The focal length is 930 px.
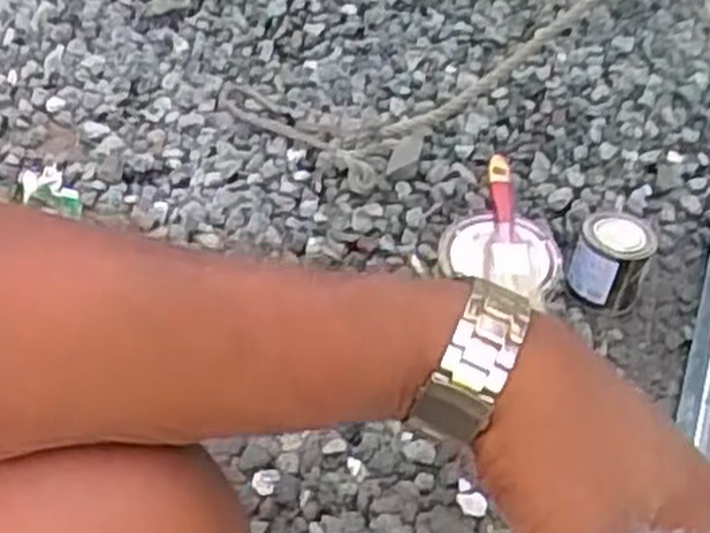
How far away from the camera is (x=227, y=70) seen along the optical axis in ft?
4.107

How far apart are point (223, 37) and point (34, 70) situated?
0.257 meters

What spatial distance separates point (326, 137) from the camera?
3.679ft

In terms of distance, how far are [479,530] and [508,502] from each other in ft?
1.744

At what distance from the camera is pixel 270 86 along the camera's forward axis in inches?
47.72

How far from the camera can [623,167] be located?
112.0 cm

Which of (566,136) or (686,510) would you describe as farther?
(566,136)

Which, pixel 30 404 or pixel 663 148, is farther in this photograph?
pixel 663 148

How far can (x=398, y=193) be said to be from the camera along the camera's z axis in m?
1.088

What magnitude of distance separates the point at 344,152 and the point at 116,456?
794mm

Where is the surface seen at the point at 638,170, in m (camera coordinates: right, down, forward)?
(0.335, -0.114, 1.116)

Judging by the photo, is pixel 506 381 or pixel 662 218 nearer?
pixel 506 381

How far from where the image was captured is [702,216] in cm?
106.9

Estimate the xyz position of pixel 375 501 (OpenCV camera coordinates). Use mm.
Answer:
(18, 203, 807)

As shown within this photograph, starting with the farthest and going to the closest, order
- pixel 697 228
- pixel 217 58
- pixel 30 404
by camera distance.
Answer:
1. pixel 217 58
2. pixel 697 228
3. pixel 30 404

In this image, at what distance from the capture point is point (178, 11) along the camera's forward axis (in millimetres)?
1304

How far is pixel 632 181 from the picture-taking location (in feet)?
3.609

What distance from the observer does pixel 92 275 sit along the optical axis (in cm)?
27.9

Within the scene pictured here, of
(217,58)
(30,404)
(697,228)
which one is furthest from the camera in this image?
(217,58)

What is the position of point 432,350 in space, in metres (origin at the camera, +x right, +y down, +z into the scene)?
(0.024, 0.026, 0.294)

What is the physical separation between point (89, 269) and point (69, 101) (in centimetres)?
98.1

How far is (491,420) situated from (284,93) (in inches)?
37.77

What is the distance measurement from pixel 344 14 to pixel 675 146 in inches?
18.77
